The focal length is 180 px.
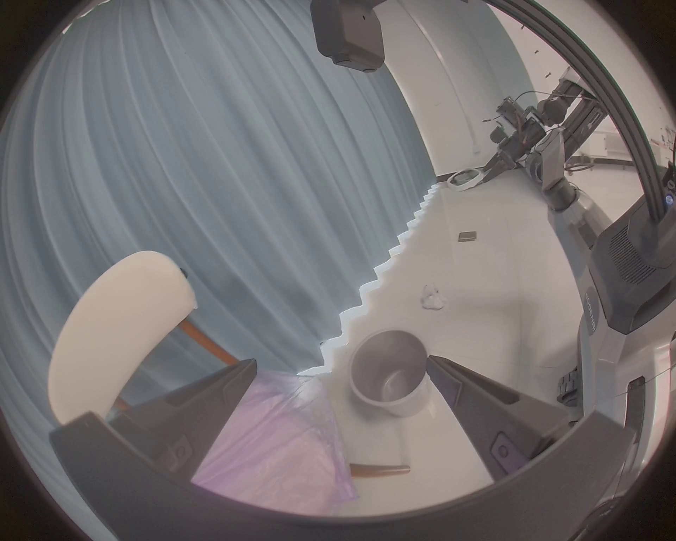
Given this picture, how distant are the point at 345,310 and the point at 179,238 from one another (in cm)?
84.4

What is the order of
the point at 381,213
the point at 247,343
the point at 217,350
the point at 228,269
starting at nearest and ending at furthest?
the point at 217,350, the point at 228,269, the point at 247,343, the point at 381,213

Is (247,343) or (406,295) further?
(406,295)

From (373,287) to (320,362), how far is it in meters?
0.556

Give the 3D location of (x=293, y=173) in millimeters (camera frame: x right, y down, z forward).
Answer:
(-178, -394, 668)

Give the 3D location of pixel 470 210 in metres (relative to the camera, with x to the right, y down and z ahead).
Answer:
(1.092, -0.503, 1.241)

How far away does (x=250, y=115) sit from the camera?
52.6 centimetres

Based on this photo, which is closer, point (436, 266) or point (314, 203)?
point (314, 203)

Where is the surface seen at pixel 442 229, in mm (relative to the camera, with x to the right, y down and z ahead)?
(791, -320, 1238)

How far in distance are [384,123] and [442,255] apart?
1.167m

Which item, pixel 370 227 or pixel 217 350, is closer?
pixel 217 350

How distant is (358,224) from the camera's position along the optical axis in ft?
3.533

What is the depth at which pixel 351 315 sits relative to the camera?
3.333 ft

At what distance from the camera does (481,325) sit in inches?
22.85

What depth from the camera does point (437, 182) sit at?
2.099 meters

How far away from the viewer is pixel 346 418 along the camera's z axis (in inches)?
22.08

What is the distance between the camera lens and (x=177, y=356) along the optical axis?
0.432 metres

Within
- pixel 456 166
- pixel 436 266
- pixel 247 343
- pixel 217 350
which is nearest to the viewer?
pixel 217 350

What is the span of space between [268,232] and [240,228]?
106 millimetres

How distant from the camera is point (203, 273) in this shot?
519mm

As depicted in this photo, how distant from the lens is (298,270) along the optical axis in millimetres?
701

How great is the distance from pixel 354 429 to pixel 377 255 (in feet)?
3.167

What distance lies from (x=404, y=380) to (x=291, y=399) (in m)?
0.496
